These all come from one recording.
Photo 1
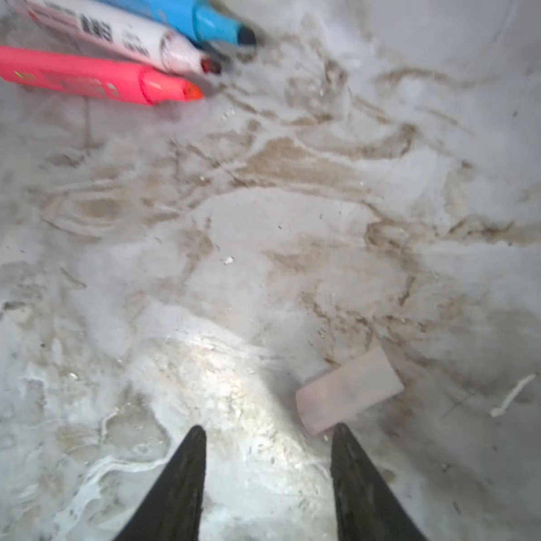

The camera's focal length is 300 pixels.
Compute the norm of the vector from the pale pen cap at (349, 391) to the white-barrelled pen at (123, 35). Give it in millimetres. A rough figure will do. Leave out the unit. 164
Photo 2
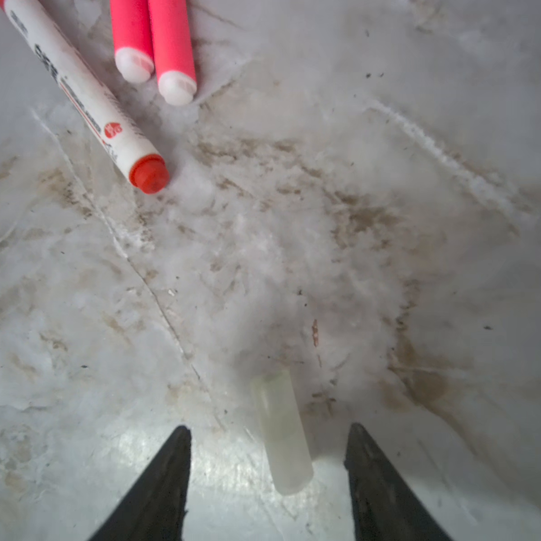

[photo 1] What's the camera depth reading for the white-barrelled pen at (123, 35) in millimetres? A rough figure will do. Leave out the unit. 128
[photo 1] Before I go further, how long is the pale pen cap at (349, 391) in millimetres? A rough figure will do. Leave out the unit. 40
